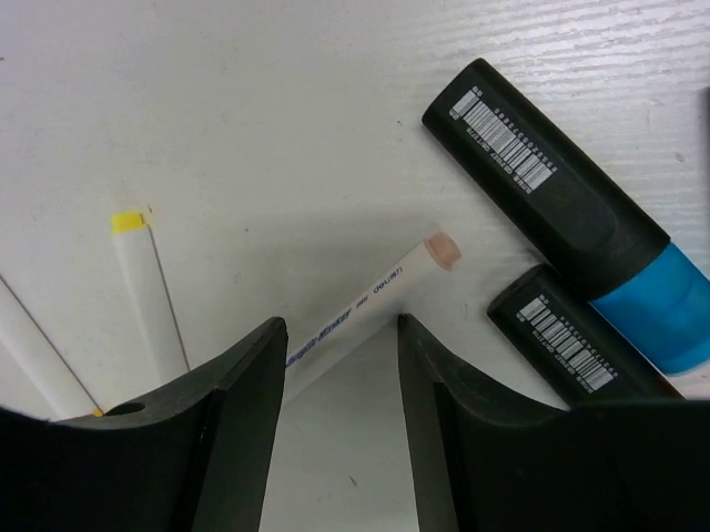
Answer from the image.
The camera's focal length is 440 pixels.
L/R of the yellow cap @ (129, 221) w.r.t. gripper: left
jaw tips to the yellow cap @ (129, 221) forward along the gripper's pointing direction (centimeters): 3.5
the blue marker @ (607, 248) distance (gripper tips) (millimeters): 83
